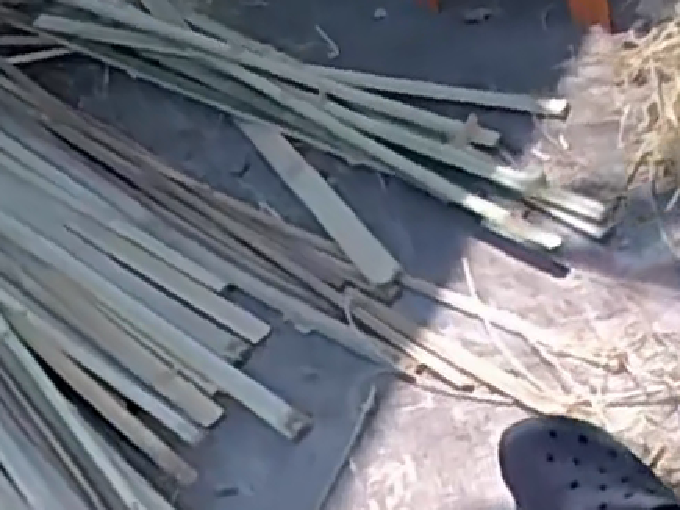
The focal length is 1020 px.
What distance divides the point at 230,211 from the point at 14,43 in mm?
561

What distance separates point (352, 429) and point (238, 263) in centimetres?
27.4

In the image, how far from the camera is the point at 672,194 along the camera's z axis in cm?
130.7

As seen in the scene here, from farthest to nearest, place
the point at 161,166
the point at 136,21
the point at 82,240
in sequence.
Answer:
the point at 136,21
the point at 161,166
the point at 82,240

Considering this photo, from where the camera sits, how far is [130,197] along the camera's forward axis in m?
1.339

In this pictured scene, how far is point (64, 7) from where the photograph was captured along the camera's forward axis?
1679 millimetres

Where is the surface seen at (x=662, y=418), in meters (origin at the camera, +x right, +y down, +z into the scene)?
(0.316, 0.159, 1.065)

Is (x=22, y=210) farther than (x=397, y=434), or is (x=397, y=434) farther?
(x=22, y=210)

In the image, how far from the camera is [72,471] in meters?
1.011

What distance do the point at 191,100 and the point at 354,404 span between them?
2.079 ft

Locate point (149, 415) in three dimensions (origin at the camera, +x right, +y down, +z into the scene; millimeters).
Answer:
(-198, 165, 1059)

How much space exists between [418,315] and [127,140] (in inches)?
20.41

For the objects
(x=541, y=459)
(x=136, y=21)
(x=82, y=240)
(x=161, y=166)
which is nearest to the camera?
(x=541, y=459)

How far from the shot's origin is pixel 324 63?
5.276 feet

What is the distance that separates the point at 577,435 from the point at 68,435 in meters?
0.495

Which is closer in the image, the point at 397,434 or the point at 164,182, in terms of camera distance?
the point at 397,434

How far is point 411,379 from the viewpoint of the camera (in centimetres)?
111.5

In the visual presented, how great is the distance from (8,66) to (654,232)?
981 millimetres

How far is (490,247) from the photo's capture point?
4.058 feet

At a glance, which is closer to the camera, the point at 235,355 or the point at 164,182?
the point at 235,355

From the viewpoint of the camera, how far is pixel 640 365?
1118mm

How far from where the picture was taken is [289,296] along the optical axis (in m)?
1.200

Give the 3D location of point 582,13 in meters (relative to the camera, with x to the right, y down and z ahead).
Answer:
(0.379, -0.380, 1.610)
